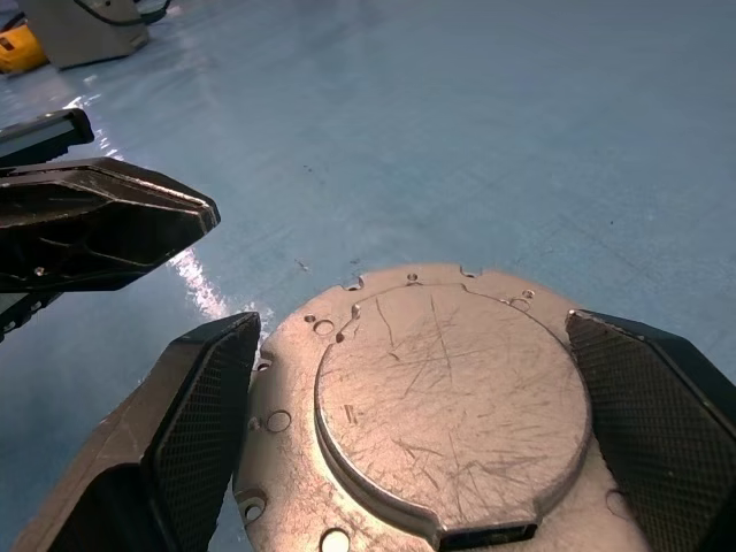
> Tell me how far it is between point (x=499, y=524) and the lid located at (x=447, y=403).
2.2 cm.
> Would you say the lid located at (x=447, y=403) or point (x=139, y=360) is farther from the camera?
[A] point (x=139, y=360)
[B] the lid located at (x=447, y=403)
A
> Find which of point (x=94, y=71) and point (x=499, y=524) lies farther from the camera.
[A] point (x=94, y=71)
[B] point (x=499, y=524)
A
> Estimate depth: point (x=89, y=196).
[A] 19.3 cm
[B] 9.6 cm
B
